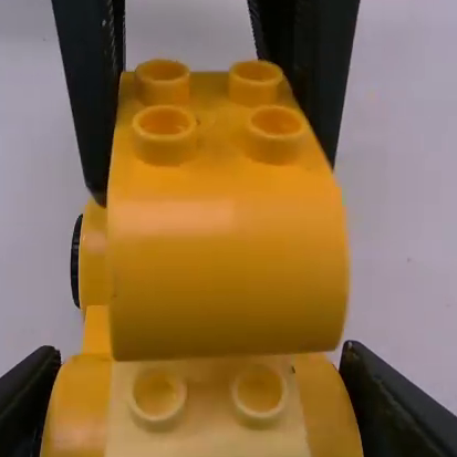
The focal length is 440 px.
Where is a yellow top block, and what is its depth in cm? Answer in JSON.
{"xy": [227, 238], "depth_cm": 5.7}
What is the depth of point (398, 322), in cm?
12.7
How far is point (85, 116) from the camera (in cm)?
7.0
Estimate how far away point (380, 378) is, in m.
0.074
